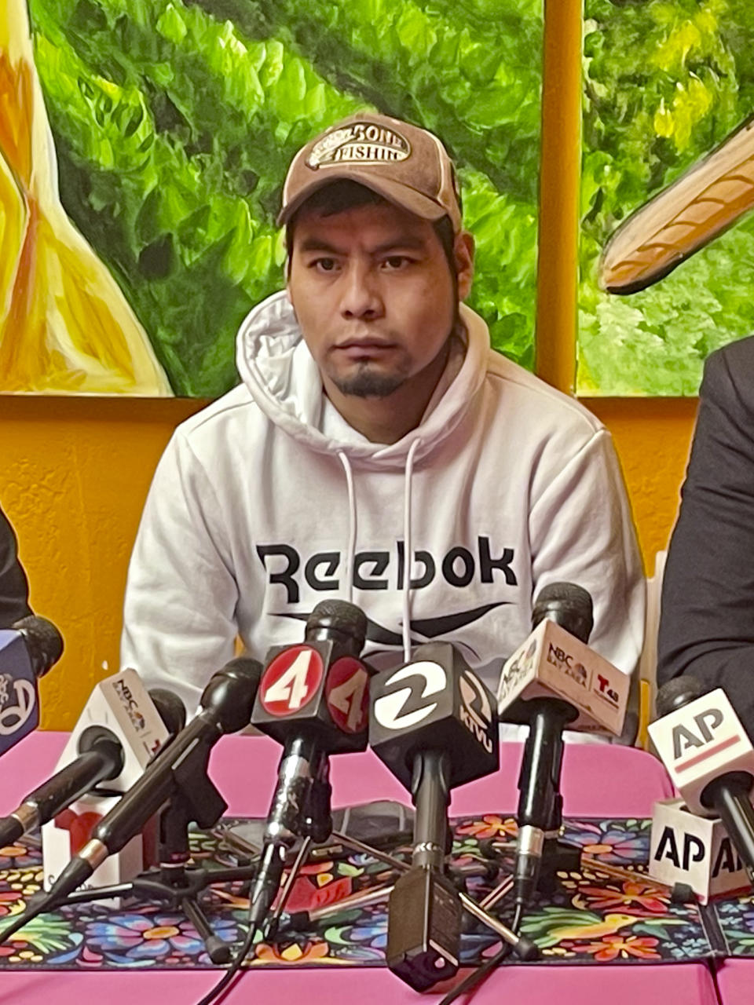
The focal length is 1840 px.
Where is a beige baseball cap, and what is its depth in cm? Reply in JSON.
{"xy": [378, 166], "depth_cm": 186.2}
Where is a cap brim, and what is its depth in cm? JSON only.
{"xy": [377, 187], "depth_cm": 183.8}
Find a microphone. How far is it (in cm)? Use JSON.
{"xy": [430, 763], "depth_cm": 120.5}
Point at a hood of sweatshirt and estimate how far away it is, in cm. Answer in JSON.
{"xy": [305, 393], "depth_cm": 194.8}
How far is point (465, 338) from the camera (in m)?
1.984
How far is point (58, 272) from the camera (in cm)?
235.8
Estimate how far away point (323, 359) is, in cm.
191.4
